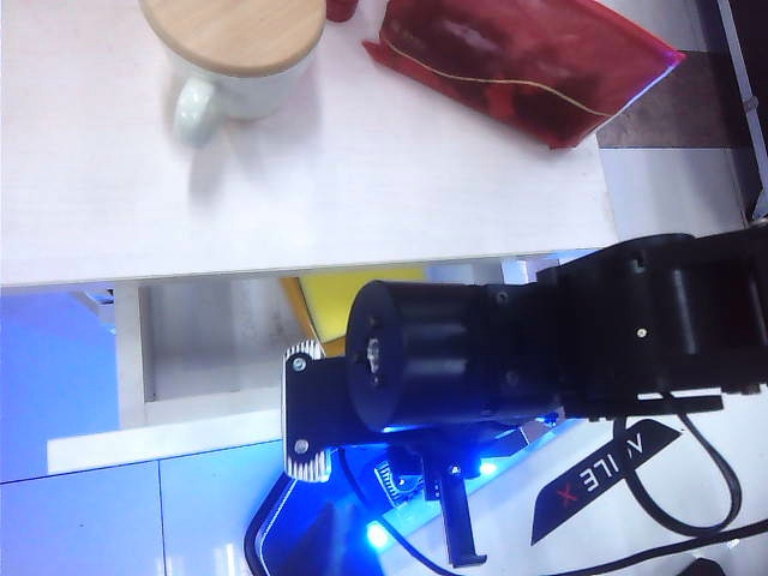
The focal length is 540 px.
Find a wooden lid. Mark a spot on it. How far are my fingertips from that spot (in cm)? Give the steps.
Where the fingertips would meet: at (341, 508), depth ≈ 9.5 cm
Wooden lid: at (228, 36), depth ≈ 30.5 cm
Ahead = object depth − fingertip depth = 30.5 − 9.5 = 21.0 cm
Right of the fingertips ≈ -8.3 cm
Down from the fingertips ≈ -17.9 cm
Distance = √(ahead² + right² + down²) = √(21.0² + (-8.3)² + (-17.9)²) = 28.8 cm
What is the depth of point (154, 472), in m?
1.019
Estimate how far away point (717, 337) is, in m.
0.174
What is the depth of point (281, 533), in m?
0.979
